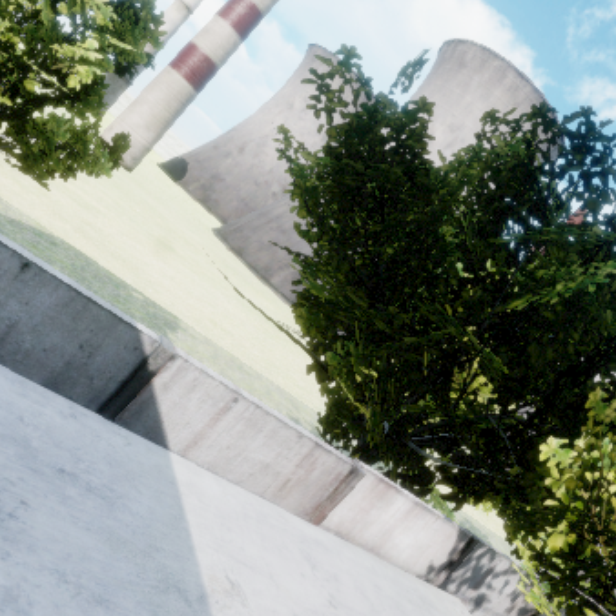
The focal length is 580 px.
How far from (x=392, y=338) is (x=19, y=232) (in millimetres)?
14770

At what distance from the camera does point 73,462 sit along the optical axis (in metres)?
3.45

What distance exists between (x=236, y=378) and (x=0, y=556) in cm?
2119

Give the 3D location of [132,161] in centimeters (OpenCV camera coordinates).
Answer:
(-1839, -1579, 6650)

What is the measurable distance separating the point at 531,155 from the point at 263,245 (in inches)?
2767

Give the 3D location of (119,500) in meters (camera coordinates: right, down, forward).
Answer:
(-1.03, 1.09, 3.43)

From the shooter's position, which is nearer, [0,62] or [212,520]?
[212,520]

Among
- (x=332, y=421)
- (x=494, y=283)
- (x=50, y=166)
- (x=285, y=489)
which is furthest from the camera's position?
(x=50, y=166)

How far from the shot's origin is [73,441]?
11.9ft

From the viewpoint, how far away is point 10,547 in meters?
2.58

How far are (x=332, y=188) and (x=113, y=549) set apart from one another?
6030mm

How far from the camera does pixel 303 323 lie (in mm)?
9797

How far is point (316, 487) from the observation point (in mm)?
6997

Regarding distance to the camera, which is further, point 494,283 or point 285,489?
point 494,283

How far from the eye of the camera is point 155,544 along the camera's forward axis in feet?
10.8

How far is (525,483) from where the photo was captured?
23.5ft

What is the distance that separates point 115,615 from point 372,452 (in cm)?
772

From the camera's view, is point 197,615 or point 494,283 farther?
point 494,283

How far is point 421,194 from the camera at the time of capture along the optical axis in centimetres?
851

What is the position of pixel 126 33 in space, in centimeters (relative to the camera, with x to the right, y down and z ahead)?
(-365, -570, 1285)

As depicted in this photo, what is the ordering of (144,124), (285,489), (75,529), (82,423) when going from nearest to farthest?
(75,529) → (82,423) → (285,489) → (144,124)

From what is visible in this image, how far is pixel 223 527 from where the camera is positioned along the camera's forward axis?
3.99 metres

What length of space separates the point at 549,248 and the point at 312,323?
414 cm
